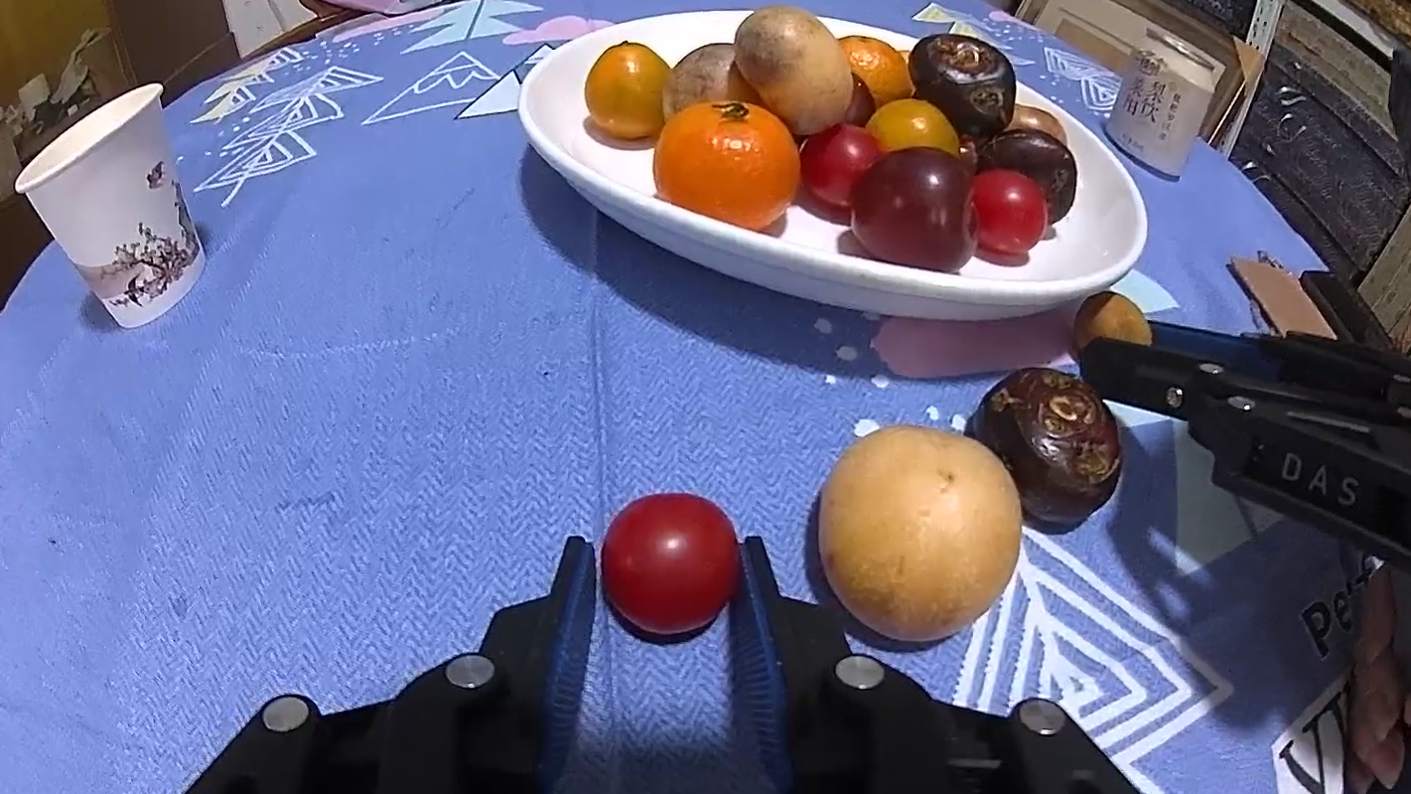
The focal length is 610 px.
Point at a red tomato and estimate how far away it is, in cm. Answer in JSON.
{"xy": [669, 564], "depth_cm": 10.8}
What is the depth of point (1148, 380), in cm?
12.9
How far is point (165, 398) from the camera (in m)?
0.157
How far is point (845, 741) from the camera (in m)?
0.066
